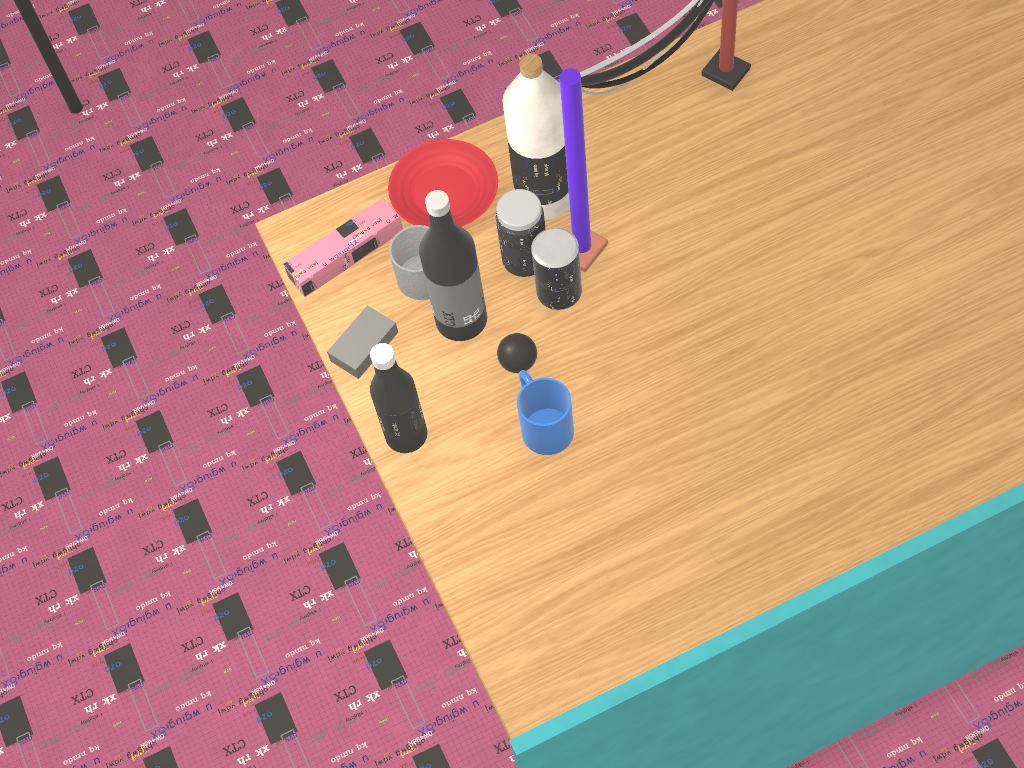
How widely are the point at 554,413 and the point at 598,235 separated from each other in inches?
11.54

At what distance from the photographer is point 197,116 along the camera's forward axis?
3381 mm

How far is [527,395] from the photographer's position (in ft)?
7.247

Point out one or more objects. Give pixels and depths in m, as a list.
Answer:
- ball (517, 352): 2.254 m
- block (361, 341): 2.312 m

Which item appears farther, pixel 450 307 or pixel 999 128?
pixel 999 128

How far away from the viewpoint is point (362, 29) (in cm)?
345.7

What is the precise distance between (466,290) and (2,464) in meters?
1.232

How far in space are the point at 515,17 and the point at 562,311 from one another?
129.0 centimetres

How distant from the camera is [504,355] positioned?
2261 millimetres

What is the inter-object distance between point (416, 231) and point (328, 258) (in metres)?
0.136

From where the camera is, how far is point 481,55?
3.399 m

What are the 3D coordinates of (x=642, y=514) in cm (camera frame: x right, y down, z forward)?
(17.5, 17.5, 218.3)

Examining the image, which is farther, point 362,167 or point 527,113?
point 362,167

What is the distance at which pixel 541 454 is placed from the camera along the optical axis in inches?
88.05

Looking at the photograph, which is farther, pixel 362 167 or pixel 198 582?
pixel 362 167

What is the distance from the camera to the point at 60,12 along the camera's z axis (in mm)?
3546

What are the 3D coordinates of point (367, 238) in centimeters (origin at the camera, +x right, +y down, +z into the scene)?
(-21.2, -21.3, 238.0)

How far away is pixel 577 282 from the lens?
7.553 feet
